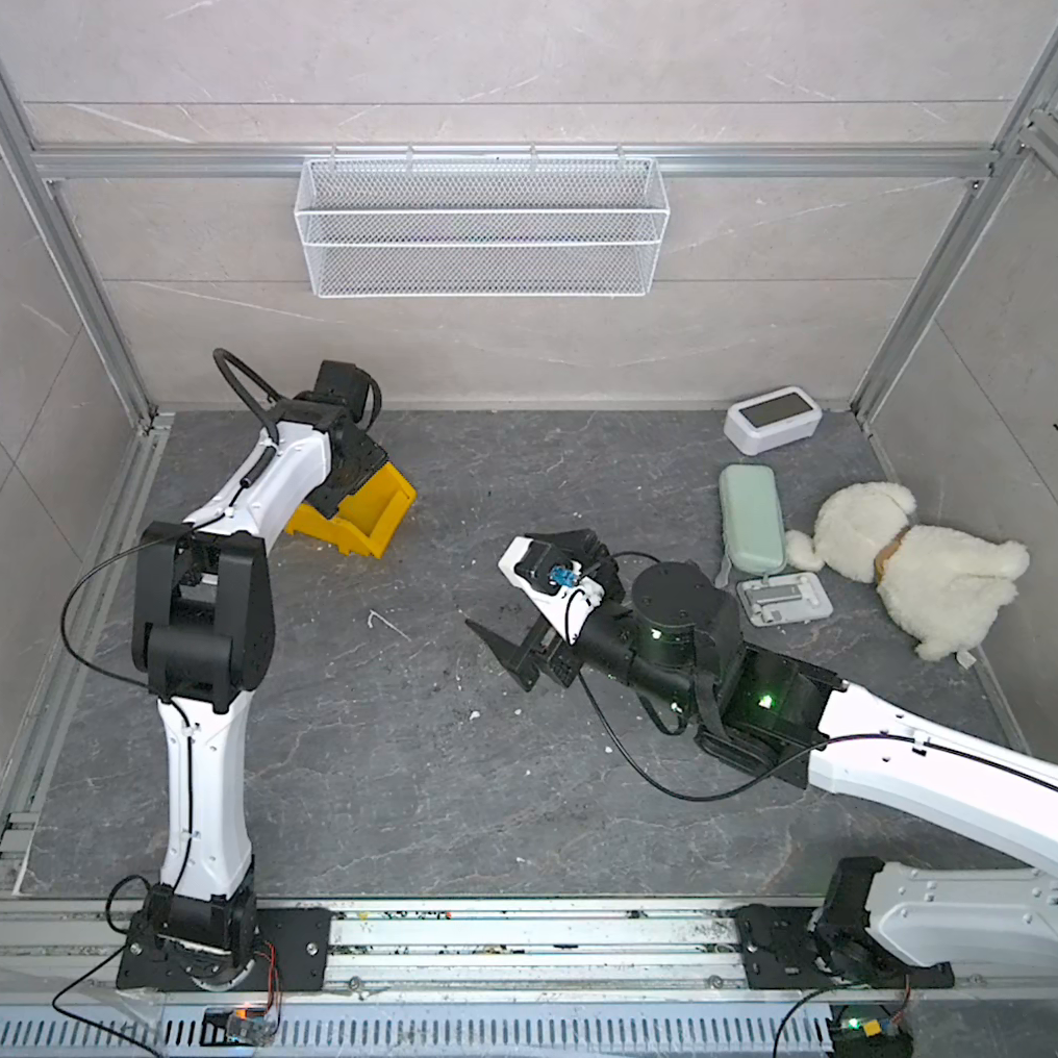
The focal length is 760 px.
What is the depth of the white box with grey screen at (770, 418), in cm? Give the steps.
Opposite edges: (723, 434), (816, 403)
Real size ≈ 15.6 cm
Size in the image = √((816 - 723)² + (434 - 403)²) = 98 px
Depth = focal length · real size / size in the image = 760 · 15.6 / 98 = 121.0 cm
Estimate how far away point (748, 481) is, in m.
1.10
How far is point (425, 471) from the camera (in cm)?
115.3
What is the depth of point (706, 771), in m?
0.87
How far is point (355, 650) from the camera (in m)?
0.97
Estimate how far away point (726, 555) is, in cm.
102.3
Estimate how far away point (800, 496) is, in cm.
113.1
